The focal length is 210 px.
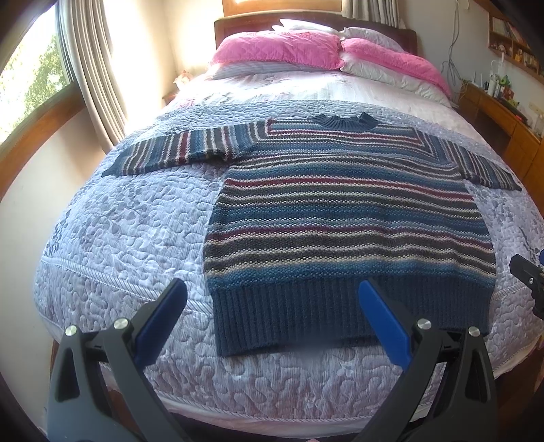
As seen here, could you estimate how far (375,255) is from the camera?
25.0 centimetres

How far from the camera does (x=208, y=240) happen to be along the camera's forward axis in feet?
0.956

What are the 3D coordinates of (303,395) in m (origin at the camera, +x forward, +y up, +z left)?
(0.175, -0.195, -0.035)

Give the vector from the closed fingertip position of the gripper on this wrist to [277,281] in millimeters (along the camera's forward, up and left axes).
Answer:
(115, -34, -6)

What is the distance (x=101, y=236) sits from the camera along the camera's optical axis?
0.296m

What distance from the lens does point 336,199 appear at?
317 millimetres

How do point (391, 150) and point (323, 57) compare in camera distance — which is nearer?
point (391, 150)

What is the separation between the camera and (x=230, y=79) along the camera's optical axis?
834 millimetres

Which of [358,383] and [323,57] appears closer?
[358,383]

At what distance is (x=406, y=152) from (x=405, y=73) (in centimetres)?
82.2

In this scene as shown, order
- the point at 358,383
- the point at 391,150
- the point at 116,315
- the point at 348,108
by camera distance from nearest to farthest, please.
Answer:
1. the point at 358,383
2. the point at 116,315
3. the point at 391,150
4. the point at 348,108

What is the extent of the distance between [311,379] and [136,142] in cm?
69.9

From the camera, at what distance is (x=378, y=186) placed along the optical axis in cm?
32.5

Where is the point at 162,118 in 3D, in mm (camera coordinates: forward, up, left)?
(624, 390, 411)

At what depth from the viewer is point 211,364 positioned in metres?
0.200

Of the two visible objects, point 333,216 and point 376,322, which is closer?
point 376,322

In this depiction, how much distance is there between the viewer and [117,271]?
0.858ft

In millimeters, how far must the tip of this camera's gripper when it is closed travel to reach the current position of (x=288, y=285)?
119

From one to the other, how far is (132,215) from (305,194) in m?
0.321

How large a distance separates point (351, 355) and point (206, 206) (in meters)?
0.324

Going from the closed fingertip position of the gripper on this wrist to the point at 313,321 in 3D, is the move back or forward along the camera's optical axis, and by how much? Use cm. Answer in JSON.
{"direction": "forward", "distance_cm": 8.5}

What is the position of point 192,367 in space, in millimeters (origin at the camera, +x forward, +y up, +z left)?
(196, -175, 98)

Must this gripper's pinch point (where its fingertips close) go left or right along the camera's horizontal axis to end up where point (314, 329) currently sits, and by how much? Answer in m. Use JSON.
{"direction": "right", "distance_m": 0.047}

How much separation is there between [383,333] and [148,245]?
13.29 inches

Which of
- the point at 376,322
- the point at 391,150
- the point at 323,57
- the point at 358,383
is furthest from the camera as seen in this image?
the point at 323,57

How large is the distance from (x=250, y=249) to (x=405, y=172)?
13.14 inches

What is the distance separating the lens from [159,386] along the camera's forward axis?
0.583ft
